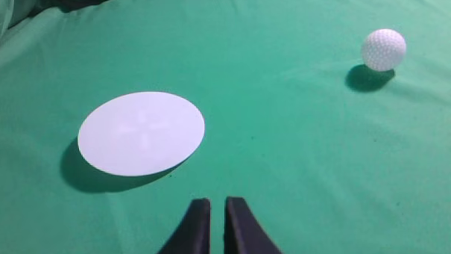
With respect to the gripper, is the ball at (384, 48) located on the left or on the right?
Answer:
right
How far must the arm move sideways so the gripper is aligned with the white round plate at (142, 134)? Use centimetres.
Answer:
left: 7.1 centimetres
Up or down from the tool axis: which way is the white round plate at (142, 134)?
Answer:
down
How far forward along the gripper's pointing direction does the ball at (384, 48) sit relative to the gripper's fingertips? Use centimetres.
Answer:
25.0 centimetres
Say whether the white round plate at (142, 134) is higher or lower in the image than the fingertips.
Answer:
higher
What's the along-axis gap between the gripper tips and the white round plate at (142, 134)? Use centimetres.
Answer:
22.2 centimetres
